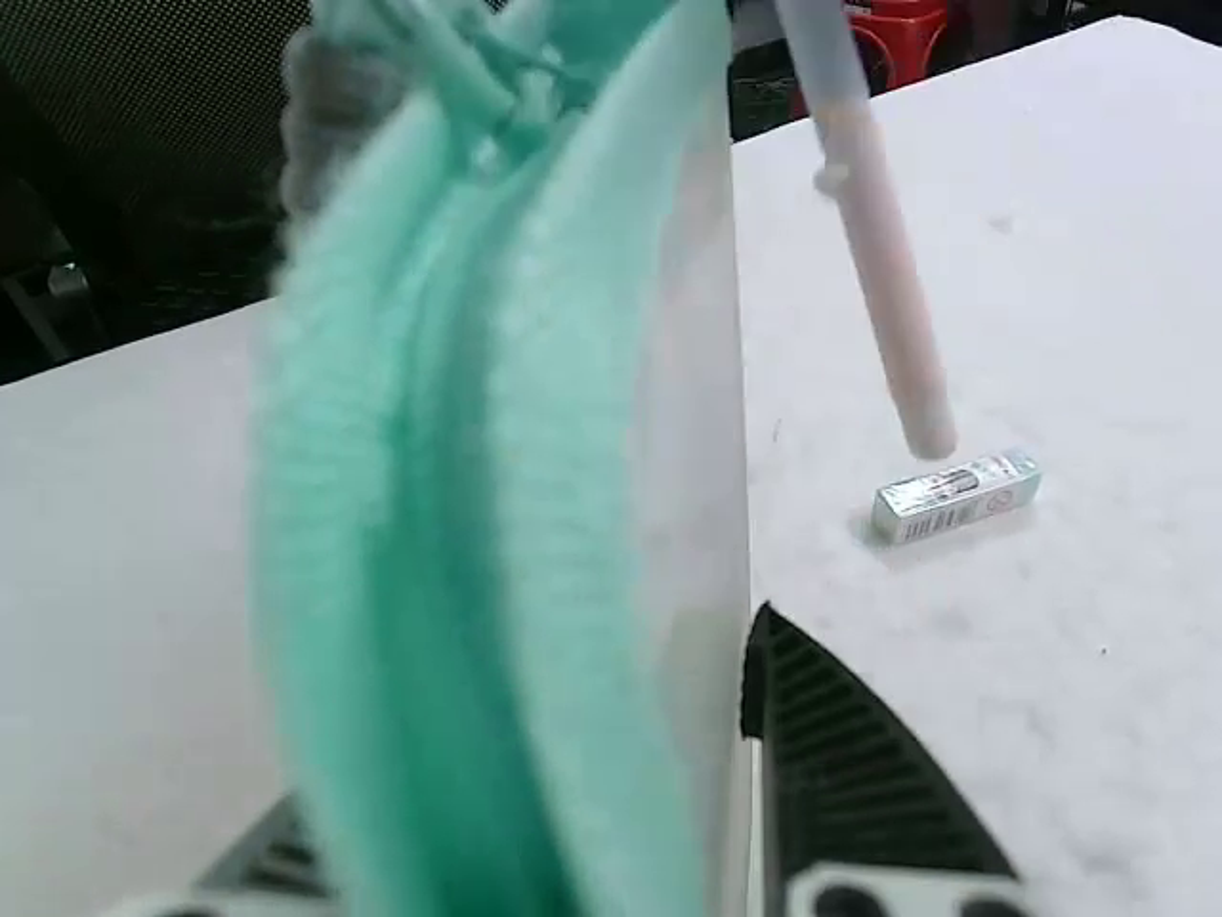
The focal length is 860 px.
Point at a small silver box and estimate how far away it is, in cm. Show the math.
Location: (955, 497)
Edges: (872, 521), (1041, 473)
Size in the image = sqrt((1041 - 872)^2 + (521 - 473)^2) = 176 px
Actual size: about 6.2 cm
Distance = focal length * actual size / size in the image = 860 * 6.2 / 176 = 30.3 cm
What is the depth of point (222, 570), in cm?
32.9
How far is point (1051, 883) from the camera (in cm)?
22.6
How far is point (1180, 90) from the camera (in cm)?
55.1
